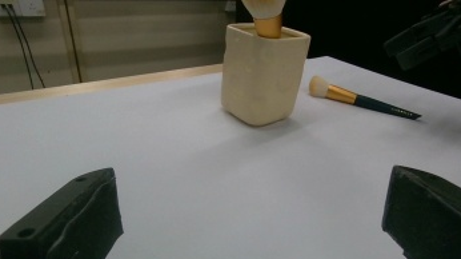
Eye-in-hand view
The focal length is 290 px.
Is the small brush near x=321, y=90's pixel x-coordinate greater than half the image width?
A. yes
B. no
A
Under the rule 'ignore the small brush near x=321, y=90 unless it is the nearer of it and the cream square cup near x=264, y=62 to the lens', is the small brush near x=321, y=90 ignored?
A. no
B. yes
B
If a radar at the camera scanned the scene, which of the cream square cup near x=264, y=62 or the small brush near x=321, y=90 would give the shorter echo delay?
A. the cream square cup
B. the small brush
A
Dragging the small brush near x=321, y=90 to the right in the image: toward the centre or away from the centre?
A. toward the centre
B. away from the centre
B
